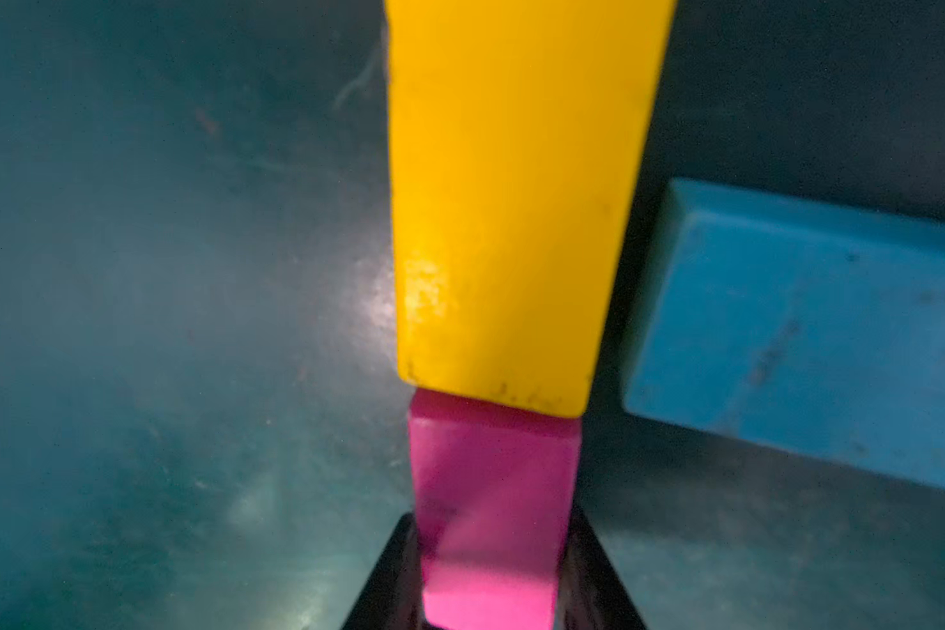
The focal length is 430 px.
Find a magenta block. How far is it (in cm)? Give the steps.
Pixel: (491, 457)
Edges: (415, 511), (565, 534)
Apparent size = sqrt((565 - 415)**2 + (534 - 511)**2) = 152 px
Real size ~ 2.8 cm
Distance = focal length * real size / apparent size = 430 * 2.8 / 152 = 7.9 cm
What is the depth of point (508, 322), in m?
0.062
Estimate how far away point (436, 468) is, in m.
0.077
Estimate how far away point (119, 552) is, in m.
0.154
